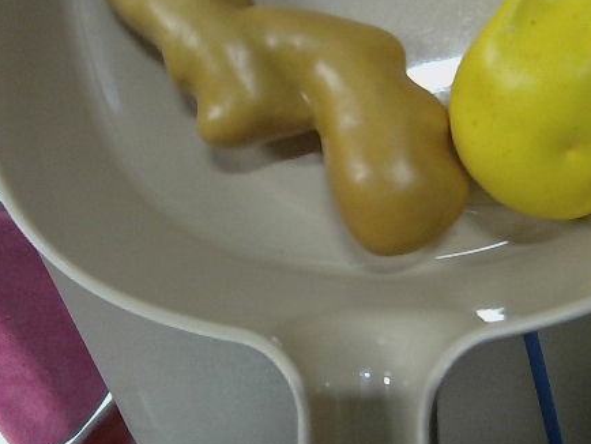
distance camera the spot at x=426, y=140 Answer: 15.8 centimetres
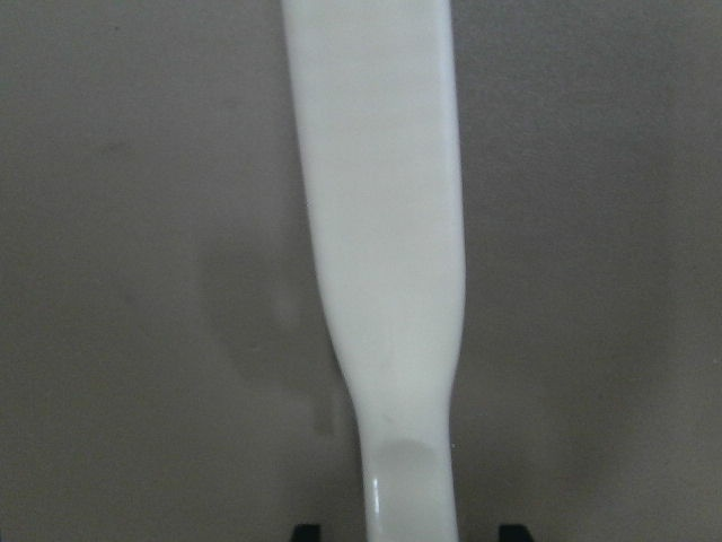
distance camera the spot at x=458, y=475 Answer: 20.2 centimetres
